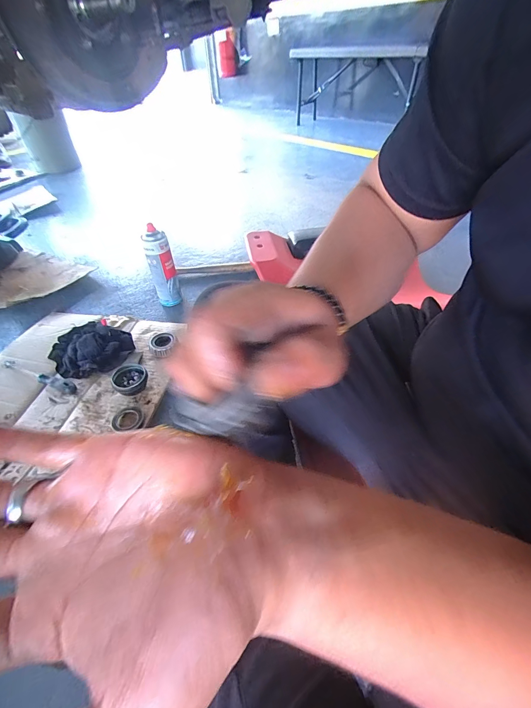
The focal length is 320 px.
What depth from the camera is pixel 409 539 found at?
5.77 inches

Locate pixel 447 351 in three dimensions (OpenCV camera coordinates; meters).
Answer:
(0.167, -0.003, 0.301)

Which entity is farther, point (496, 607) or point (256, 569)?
point (496, 607)

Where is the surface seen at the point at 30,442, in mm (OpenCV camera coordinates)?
(-108, 40, 143)

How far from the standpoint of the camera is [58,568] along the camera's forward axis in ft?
0.401

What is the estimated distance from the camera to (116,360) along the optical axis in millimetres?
734

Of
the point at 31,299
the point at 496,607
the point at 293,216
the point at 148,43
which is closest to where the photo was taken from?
the point at 496,607

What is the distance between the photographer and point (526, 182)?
0.613 ft

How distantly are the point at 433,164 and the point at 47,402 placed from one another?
76.7 cm

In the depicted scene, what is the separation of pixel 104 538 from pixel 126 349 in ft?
2.280

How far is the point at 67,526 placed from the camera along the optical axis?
129 mm

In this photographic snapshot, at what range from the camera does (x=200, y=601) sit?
0.102 metres

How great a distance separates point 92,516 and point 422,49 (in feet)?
8.452

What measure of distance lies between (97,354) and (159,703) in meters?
0.740

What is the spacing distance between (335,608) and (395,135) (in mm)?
366

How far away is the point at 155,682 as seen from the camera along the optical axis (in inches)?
3.75

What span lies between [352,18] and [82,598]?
2.881 meters

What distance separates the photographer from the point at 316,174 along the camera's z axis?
1.638 meters

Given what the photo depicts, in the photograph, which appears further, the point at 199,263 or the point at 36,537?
the point at 199,263

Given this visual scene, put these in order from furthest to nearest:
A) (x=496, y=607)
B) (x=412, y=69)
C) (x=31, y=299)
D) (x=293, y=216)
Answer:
1. (x=412, y=69)
2. (x=293, y=216)
3. (x=31, y=299)
4. (x=496, y=607)

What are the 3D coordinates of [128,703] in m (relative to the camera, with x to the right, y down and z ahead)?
(-0.042, 0.106, 0.095)

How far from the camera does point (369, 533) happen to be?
0.461ft

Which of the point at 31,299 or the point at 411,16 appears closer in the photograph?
the point at 31,299
